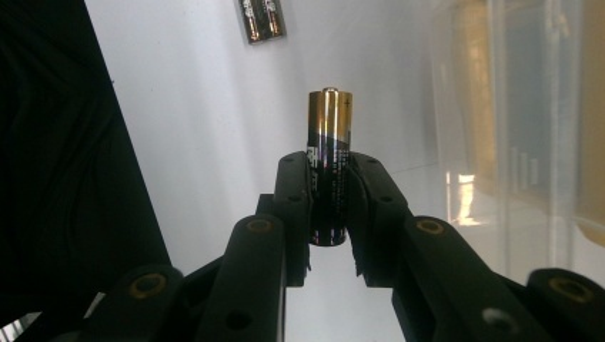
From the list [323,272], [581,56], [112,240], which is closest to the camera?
[581,56]

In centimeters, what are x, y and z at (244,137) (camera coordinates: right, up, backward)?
(-4.9, 2.9, -26.6)

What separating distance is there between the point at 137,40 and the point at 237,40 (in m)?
0.08

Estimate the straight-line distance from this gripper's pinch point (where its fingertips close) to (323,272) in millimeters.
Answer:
210

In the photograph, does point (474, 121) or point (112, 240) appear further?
point (112, 240)

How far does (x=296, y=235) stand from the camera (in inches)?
3.09

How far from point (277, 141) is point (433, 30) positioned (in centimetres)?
15.9

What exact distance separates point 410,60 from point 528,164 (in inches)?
4.72

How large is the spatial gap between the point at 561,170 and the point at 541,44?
7.7cm

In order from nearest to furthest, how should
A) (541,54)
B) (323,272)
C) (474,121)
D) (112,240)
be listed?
(541,54), (474,121), (323,272), (112,240)

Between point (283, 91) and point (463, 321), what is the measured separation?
0.23 metres

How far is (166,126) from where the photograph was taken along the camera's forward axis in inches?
10.21

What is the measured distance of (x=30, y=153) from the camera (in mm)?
334

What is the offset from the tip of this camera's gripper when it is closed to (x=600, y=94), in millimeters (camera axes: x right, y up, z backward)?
(139, 44, -41)

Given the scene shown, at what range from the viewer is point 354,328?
0.32m

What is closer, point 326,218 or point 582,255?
point 326,218

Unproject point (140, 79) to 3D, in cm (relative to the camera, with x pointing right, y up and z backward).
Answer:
(-13.0, 7.4, -25.0)

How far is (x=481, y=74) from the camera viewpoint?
0.783ft

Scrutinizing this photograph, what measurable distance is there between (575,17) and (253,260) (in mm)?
192

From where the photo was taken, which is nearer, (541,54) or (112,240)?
(541,54)

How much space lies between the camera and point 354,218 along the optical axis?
3.66 inches

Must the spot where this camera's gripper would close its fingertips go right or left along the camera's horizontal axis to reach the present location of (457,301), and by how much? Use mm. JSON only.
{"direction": "right", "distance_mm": 17}

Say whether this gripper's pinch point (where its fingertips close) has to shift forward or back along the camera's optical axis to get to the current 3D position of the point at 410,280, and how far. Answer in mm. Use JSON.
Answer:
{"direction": "back", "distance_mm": 42}

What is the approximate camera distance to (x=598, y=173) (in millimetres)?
162

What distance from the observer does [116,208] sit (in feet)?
1.15

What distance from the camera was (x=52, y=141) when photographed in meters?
0.34

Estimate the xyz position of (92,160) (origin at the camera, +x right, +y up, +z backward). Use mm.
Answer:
(-238, 12, -349)
